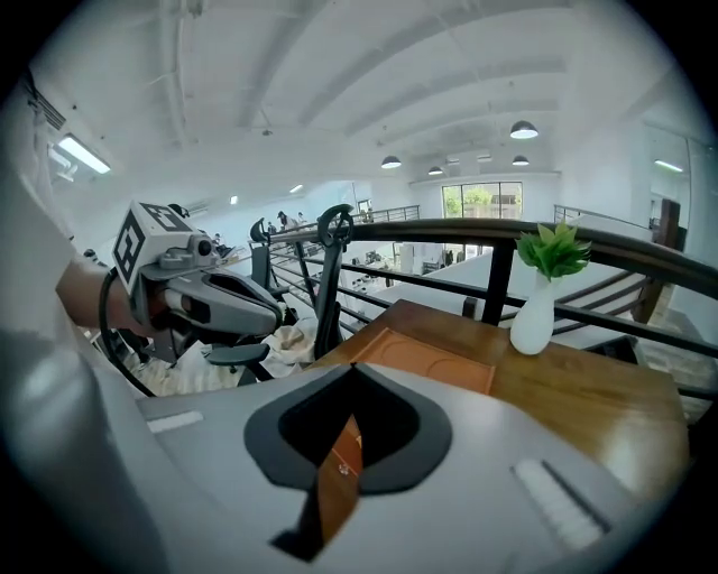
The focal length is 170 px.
I'd like the distance from the camera to the container seen at x=432, y=364. In cm, please.

29.5

Depth-wise, which is further back, the spot at pixel x=362, y=340 or the spot at pixel x=441, y=369?

spot at pixel x=362, y=340

Give me the depth of the spot at pixel x=398, y=350. In cm, please.

34.9

Assess if the spot at pixel x=347, y=344 is at a larger distance from the camera than the spot at pixel x=312, y=131. Yes or no?

No.

Depth of the spot at pixel x=333, y=155 from the viewer? In cm, please.

451.9

Depth estimate for the spot at pixel x=304, y=270, please. In cm, please.

156.0

